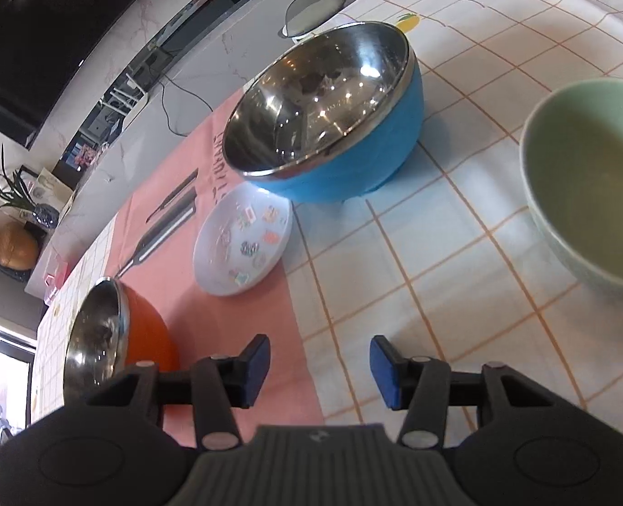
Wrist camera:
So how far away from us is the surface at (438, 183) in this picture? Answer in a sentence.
It's roughly 17.5 cm from the lens.

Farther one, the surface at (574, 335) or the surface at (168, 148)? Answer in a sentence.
That would be the surface at (168, 148).

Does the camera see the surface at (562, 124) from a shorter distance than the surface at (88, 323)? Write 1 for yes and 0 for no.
1

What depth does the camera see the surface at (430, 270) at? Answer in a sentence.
Its depth is about 15.8 cm.

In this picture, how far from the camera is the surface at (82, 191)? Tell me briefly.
Maybe 138.6 cm.

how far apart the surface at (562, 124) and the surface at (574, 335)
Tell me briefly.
roughly 8.6 cm

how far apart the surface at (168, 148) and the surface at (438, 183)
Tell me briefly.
Straight line: 146.2 cm.

